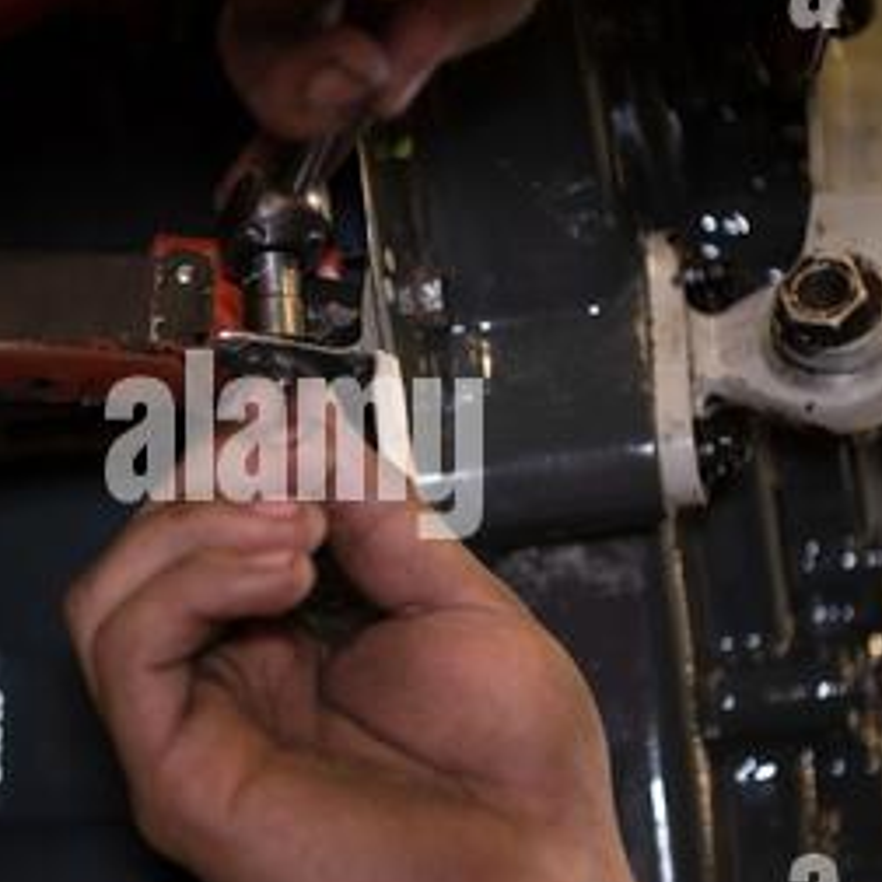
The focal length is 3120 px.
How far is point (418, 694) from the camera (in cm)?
54.6
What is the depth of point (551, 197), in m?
0.632
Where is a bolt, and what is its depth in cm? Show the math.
Pixel: (827, 306)
Endpoints: (778, 341), (876, 274)
Apparent size = sqrt((876 - 778)^2 + (341 - 274)^2) = 119 px
True size ≈ 2.3 cm
Depth = focal length * true size / apparent size = 3120 * 2.3 / 119 = 60.3 cm
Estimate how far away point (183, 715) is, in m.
0.533
